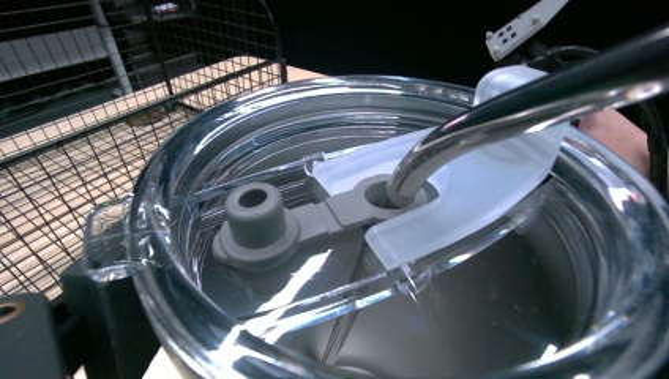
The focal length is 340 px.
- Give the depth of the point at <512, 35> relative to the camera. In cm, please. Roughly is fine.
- 27cm
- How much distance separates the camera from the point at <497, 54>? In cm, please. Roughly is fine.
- 27cm
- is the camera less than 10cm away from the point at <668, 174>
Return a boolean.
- false
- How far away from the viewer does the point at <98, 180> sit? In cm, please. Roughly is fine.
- 32cm
